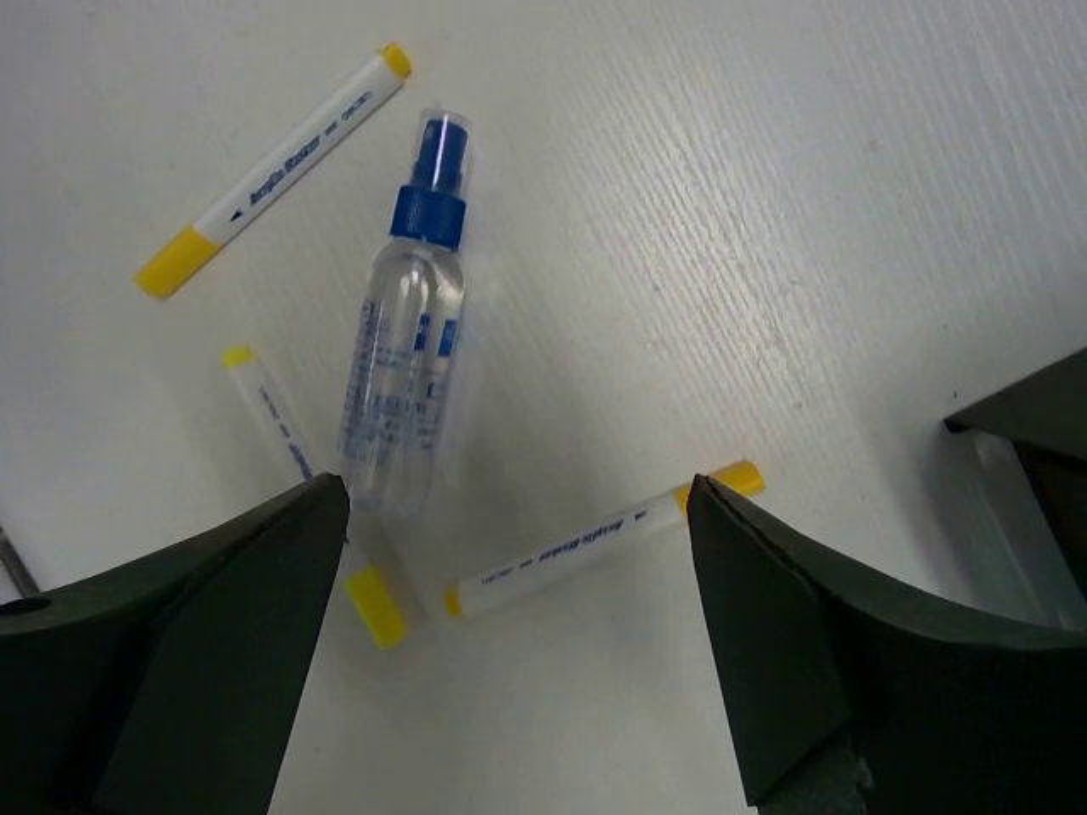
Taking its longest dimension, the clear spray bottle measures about 5.5 inches.
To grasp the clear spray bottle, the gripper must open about 1.2 inches.
